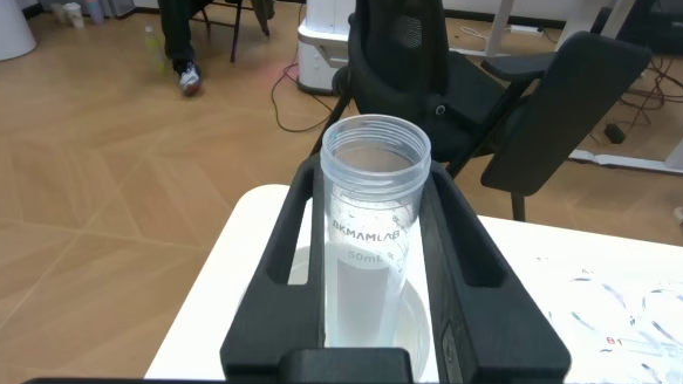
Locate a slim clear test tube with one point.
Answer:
(370,244)

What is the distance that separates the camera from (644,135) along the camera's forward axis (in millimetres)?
1732

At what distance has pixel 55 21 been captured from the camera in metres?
2.336

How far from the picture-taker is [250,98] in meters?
1.776

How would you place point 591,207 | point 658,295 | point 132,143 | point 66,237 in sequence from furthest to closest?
point 132,143 > point 591,207 > point 66,237 > point 658,295

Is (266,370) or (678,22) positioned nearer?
(266,370)

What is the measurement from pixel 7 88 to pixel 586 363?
93.24 inches

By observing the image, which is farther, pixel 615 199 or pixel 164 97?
pixel 164 97

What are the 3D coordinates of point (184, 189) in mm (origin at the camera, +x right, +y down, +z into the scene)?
(-550, -10, 1316)

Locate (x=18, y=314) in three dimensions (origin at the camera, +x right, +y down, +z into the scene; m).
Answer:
(-0.827, 0.313, 0.953)

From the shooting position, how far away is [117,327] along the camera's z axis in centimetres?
94.1

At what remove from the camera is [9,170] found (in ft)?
4.397

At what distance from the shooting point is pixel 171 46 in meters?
1.710

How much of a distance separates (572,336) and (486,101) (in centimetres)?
80.4

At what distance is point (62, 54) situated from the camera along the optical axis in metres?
2.018

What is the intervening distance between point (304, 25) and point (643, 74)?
2.011m

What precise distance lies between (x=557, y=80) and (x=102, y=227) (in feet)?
4.160

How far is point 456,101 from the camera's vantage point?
92.3 cm
